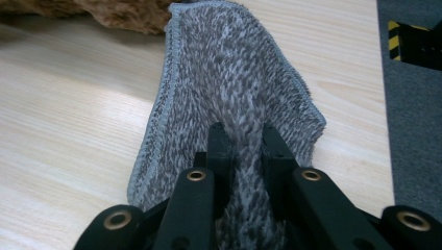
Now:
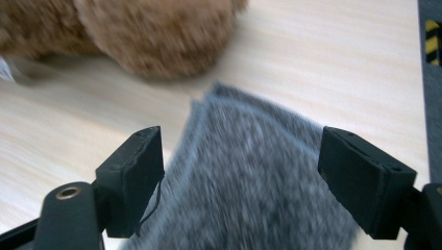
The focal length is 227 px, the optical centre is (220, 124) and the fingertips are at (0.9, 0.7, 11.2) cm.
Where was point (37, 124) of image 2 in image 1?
[5, 80]
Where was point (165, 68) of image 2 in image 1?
[140, 18]
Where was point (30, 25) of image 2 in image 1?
out of view
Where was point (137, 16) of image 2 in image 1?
out of view
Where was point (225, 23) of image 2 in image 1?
out of view
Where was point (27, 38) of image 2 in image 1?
out of view
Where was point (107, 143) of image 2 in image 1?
[83, 95]
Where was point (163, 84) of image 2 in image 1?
[139, 45]
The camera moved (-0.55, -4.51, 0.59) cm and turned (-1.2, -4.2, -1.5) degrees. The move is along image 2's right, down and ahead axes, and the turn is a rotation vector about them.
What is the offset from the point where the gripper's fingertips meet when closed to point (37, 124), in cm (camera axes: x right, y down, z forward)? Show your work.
Same point in image 1: (5, 80)
Lens distortion: small
Without the rotation = (5, 80) rotated by (1.2, 4.2, 1.5) degrees = (35, 73)
Shift in y = 73 - 124 = -51 px
Pixels from centre = 73 - 124 = -51 px
Depth = (focal length * move down - pixels from centre * move ahead) / shift = (227 * (-4.51) - (-51) * 0.59) / (-51) = (-1023.77 - (-30.09)) / (-51) = -993.68 / (-51) = 19.5 cm
Right of the camera: about -15.9 cm
Down from the camera: about 0.0 cm
From the fingertips = (right, down, depth) - fingertips = (-15.9, 0.0, 19.5) - (0.9, 0.7, 11.2) = (-16.8, -0.7, 8.3) cm
Between the fingers? no
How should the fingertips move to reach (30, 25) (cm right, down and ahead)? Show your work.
Same point in image 1: out of view, so can't triangulate
Depth by eye: about 18.2 cm
Right of the camera = (x - centre x) * depth / focal length = (30 - 220) * 18.2 / 227 = -15.2 cm
Down from the camera = (y - centre y) * depth / focal length = (25 - 124) * 18.2 / 227 = -7.9 cm
From the fingertips = (right, down, depth) - fingertips = (-15.2, -7.9, 18.2) - (0.9, 0.7, 11.2) = (-16.1, -8.6, 7.0) cm
Between the fingers? no
